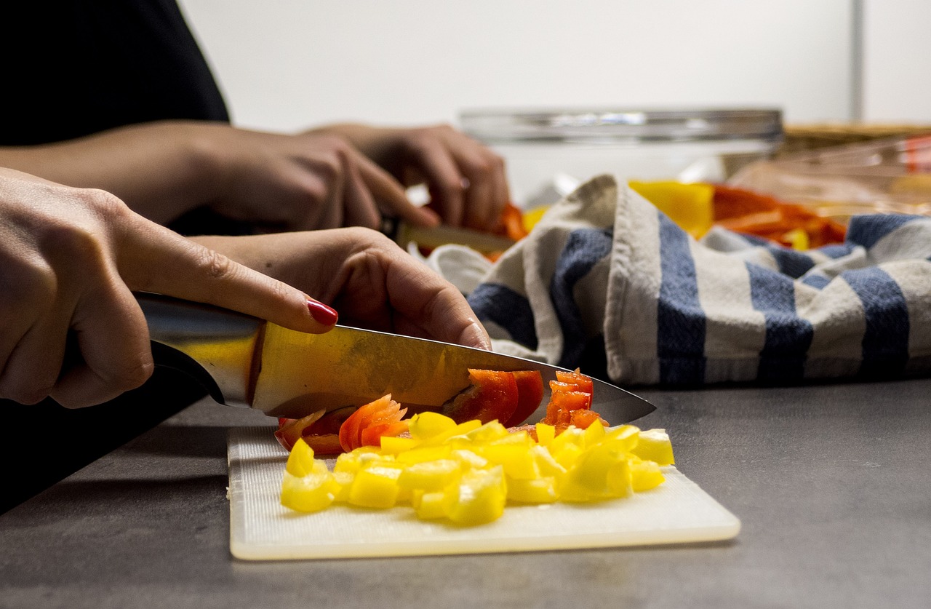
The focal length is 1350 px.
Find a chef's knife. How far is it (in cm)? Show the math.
Position in the image: (329, 364)
Endpoints: (151, 338), (654, 409)
Span in pixels = √((654 − 151)² + (409 − 338)²) = 508 px
True span ≈ 22.6 cm
Distance = focal length × true span ÷ span in pixels = 1350 × 22.6 ÷ 508 = 60.1 cm
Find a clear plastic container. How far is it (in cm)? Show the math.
Position in the image: (622, 145)
Endpoints: (465, 132), (781, 140)
Span in pixels = √((781 − 465)² + (140 − 132)²) = 316 px
True span ≈ 25.4 cm
Distance = focal length × true span ÷ span in pixels = 1350 × 25.4 ÷ 316 = 108.5 cm
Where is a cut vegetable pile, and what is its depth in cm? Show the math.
Position in the image: (478, 458)
Endpoints: (285, 471), (670, 443)
Span in pixels = √((670 − 285)² + (471 − 443)²) = 386 px
True span ≈ 14.9 cm
Distance = focal length × true span ÷ span in pixels = 1350 × 14.9 ÷ 386 = 52.1 cm
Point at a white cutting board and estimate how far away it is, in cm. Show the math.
Position in the image: (425, 535)
Endpoints: (232, 509), (738, 528)
Span in pixels = √((738 − 232)² + (528 − 509)²) = 506 px
True span ≈ 18.7 cm
Distance = focal length × true span ÷ span in pixels = 1350 × 18.7 ÷ 506 = 49.9 cm
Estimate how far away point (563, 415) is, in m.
0.581
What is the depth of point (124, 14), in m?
0.963
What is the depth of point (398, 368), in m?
0.603
